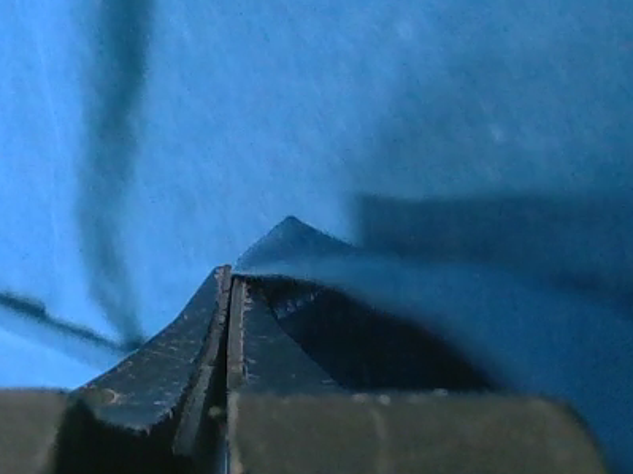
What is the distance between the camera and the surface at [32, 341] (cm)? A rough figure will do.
roughly 28 cm

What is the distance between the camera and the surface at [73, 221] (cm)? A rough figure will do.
roughly 22 cm

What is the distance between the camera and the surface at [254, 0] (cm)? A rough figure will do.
roughly 16 cm

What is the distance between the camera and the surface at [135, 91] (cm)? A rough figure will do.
roughly 19 cm

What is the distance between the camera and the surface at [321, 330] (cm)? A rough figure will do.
roughly 16 cm

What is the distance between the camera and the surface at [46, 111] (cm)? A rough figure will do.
roughly 21 cm

